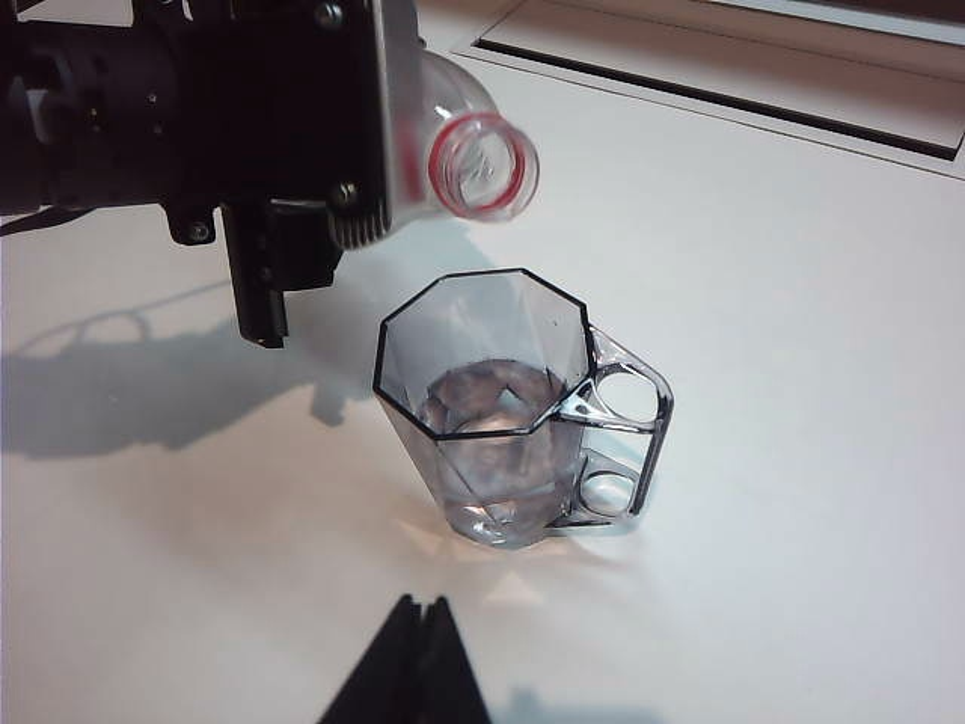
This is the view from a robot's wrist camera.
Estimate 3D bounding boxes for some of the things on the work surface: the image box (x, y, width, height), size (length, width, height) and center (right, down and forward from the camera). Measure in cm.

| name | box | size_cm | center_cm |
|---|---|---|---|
| clear plastic mug | [374, 268, 298, 280] | [10.2, 7.0, 10.1] | [1.9, 2.6, 28.1] |

